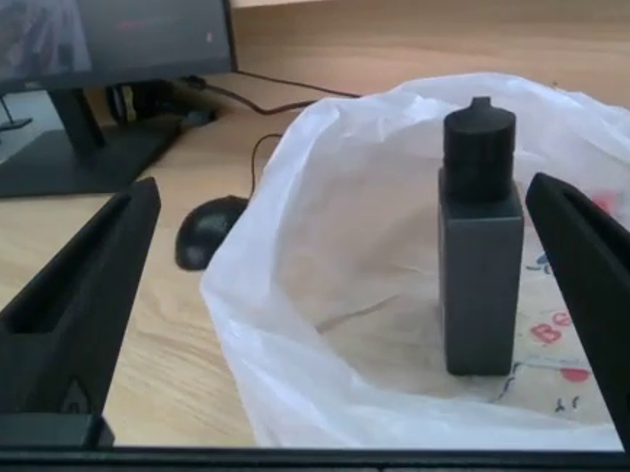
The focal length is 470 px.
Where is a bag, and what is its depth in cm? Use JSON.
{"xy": [321, 288], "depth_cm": 30.9}
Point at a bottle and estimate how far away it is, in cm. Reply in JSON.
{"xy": [479, 198], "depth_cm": 21.7}
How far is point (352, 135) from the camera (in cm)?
29.1
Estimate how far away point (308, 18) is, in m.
0.545
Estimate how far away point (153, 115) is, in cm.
70.0
